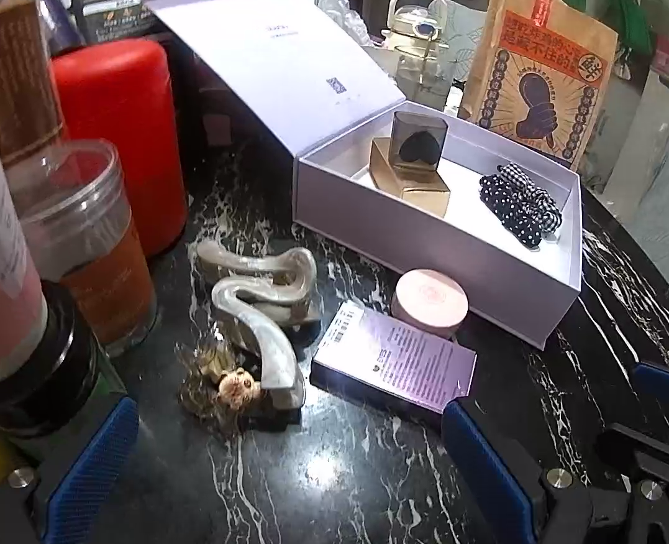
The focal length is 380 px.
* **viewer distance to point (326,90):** 13 in
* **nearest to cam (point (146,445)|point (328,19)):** point (146,445)
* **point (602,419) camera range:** 8 in
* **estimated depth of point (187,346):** 9 in
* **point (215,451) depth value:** 7 in
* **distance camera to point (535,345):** 10 in
